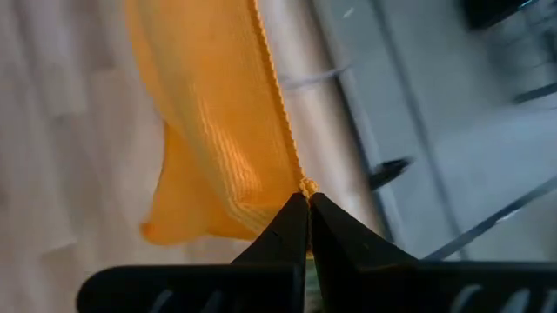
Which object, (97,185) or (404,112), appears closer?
(97,185)

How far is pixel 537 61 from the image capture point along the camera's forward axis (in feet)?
8.61

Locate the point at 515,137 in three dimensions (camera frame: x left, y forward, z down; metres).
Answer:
(-2.017, 2.420, -0.172)

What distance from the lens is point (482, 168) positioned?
214.0 cm

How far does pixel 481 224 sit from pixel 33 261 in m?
2.44

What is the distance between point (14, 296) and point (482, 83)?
2933 mm

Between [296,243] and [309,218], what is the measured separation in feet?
0.07

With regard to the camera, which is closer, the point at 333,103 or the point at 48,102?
the point at 48,102

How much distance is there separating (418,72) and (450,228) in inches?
43.16

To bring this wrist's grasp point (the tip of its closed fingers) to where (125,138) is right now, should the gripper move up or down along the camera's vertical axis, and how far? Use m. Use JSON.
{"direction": "up", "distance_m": 0.042}

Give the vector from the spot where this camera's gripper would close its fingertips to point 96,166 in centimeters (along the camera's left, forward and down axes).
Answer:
(23.0, 21.8, -0.8)

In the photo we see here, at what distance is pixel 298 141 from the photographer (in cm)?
45.5

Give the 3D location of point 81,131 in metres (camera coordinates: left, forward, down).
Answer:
(0.237, 0.327, -0.030)

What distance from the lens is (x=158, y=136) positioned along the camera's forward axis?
1.194ft

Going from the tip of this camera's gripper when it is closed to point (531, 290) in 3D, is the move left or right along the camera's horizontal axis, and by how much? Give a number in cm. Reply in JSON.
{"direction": "right", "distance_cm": 2.0}

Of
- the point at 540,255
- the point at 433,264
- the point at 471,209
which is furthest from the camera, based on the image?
the point at 540,255

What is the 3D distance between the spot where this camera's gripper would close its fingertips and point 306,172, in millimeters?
342

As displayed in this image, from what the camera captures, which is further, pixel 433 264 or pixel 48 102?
pixel 48 102

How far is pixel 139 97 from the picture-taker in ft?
1.19

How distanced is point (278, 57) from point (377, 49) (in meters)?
1.61

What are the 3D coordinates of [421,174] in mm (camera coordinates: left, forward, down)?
(-899, 1824, 109)

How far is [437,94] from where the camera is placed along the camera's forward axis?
2051 mm

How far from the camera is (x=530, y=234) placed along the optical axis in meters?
2.27

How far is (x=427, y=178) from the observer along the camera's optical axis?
1841mm

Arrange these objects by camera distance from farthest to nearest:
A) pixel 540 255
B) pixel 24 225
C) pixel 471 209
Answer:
pixel 540 255 > pixel 471 209 > pixel 24 225

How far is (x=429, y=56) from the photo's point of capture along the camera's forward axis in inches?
82.22

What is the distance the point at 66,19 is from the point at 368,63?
1.71 metres
